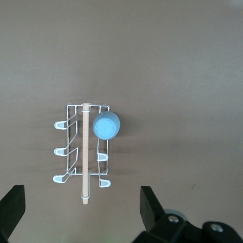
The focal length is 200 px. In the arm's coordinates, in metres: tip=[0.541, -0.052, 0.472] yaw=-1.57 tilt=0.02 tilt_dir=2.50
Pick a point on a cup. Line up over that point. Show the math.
Cup: at (106, 125)
Spot straight below the gripper: (93, 128)
Error right in the picture ~ 0.035 m
Error up in the picture ~ 0.025 m
Picture right, in the arm's axes = (cos(yaw), sin(yaw)) = (cos(-1.57), sin(-1.57)) = (0.001, -1.000)
Picture up, in the arm's axes = (-sin(yaw), cos(yaw)) = (1.000, 0.001)
Move = error right * picture right + error up * picture up = 0.035 * (0.001, -1.000) + 0.025 * (1.000, 0.001) = (0.025, -0.035) m
New position = tip + move = (0.541, -0.052) + (0.025, -0.035) = (0.566, -0.087) m
Length of the move = sqrt(0.025**2 + (-0.035)**2) = 0.043 m
Lined up before the move (within 0.02 m)? 0.043 >= 0.02, so no
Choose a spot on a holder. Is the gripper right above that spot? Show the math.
Holder: at (61, 150)
Spot straight below the gripper: (93, 128)
Error right in the picture ~ -0.076 m
Error up in the picture ~ -0.037 m
Picture right, in the arm's axes = (cos(yaw), sin(yaw)) = (cos(-1.57), sin(-1.57)) = (0.001, -1.000)
Picture up, in the arm's axes = (-sin(yaw), cos(yaw)) = (1.000, 0.001)
Move = error right * picture right + error up * picture up = -0.076 * (0.001, -1.000) + (-0.037) * (1.000, 0.001) = (-0.037, 0.076) m
New position = tip + move = (0.541, -0.052) + (-0.037, 0.076) = (0.504, 0.024) m
Length of the move = sqrt((-0.037)**2 + 0.076**2) = 0.085 m
Lined up (within 0.02 m)? 0.085 >= 0.02, so no
